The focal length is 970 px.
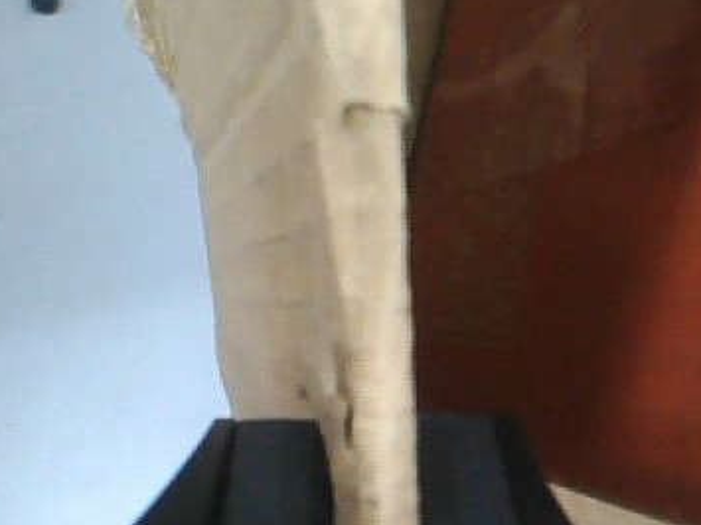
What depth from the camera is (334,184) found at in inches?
3.86

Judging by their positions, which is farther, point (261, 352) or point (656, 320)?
point (656, 320)

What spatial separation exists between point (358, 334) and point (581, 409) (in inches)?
5.40

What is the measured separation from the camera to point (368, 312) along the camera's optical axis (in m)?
0.096

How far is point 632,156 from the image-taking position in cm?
21.6

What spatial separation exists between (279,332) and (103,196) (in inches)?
48.05

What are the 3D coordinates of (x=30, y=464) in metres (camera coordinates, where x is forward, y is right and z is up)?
(1.179, -0.379, -0.239)

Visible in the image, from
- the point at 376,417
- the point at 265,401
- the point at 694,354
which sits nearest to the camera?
the point at 376,417

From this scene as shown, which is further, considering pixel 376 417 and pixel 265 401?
pixel 265 401

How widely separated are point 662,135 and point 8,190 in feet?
3.677

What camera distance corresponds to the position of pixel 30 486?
3.859ft

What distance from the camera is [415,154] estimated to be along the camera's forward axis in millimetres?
295

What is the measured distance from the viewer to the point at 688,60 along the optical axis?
20.3cm

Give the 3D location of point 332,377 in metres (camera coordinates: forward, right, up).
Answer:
(0.098, -0.002, -0.011)

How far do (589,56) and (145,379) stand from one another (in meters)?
1.159

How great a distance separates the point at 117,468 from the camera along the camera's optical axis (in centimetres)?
129.0

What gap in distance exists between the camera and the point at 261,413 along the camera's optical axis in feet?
0.452

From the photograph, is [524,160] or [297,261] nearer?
[297,261]

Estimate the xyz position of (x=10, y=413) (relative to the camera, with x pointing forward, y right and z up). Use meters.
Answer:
(1.179, -0.404, -0.179)

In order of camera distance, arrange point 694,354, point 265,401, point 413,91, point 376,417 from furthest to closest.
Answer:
point 413,91, point 694,354, point 265,401, point 376,417

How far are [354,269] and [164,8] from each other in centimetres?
13.2

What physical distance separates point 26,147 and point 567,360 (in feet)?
3.653

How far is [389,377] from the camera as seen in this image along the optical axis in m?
0.094
